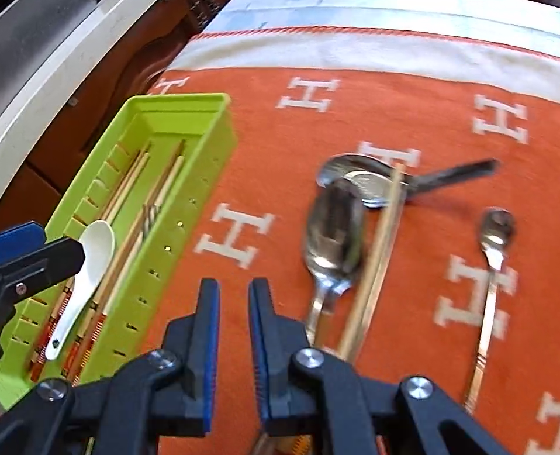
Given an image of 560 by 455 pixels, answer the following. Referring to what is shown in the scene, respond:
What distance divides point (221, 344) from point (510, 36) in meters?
0.402

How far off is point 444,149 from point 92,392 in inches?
10.27

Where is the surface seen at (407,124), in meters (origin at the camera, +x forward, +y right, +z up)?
(0.265, 0.104, 0.079)

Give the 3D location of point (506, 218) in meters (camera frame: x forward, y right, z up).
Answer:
(0.198, 0.147, 0.002)

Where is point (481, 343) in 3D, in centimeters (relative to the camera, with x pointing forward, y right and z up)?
(17.8, 11.9, -6.9)

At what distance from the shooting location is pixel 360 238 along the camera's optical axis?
21.4 cm

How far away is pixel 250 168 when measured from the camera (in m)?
0.285

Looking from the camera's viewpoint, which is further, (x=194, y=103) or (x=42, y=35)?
(x=42, y=35)

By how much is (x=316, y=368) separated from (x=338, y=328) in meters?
0.134

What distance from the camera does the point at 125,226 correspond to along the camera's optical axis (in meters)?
0.289

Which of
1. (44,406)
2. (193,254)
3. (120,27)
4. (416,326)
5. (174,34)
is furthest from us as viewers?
(174,34)

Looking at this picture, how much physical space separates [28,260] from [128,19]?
0.389m

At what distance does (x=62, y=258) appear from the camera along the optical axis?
0.445ft

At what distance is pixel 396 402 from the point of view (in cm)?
7.4

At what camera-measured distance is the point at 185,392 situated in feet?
0.244

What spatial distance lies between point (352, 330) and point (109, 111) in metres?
0.398

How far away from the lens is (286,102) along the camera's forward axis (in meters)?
0.312

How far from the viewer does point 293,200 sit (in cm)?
26.0

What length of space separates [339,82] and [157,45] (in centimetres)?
31.4

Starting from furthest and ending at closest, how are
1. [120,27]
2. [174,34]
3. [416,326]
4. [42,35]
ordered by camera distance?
1. [174,34]
2. [120,27]
3. [42,35]
4. [416,326]

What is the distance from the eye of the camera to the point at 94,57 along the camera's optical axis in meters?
0.346

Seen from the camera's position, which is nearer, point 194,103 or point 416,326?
point 416,326

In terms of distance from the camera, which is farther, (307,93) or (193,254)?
(307,93)
